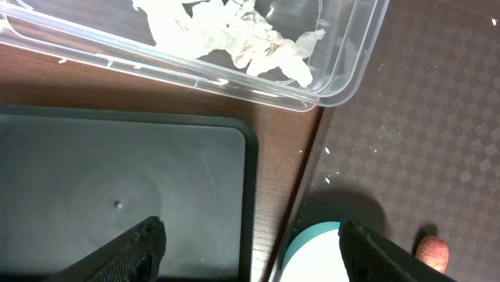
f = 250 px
Input: I want to know the distance between the gripper fingertips and the black tray near [80, 155]. Answer in m.
Output: 0.228 meters.
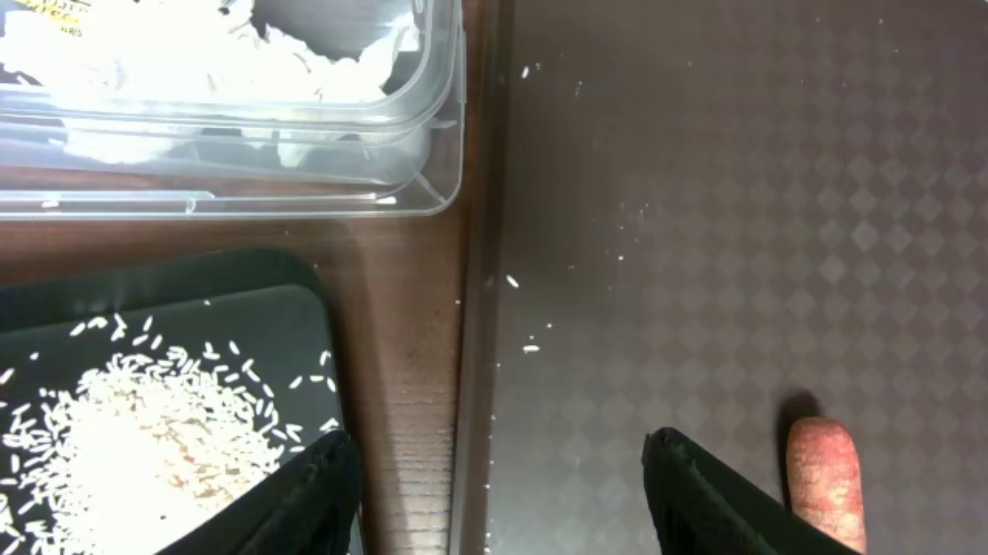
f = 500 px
Input: I want to know the distance between the gripper fingertips and the black tray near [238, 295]. Answer in m.
Output: 0.165 meters.
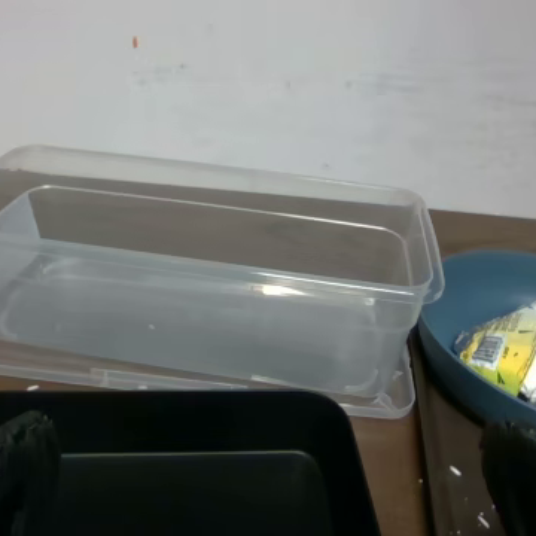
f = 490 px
Input: I want to know the distance between the gripper fingertips and the dark blue plate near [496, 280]. Answer in m.
Output: 0.381 meters.
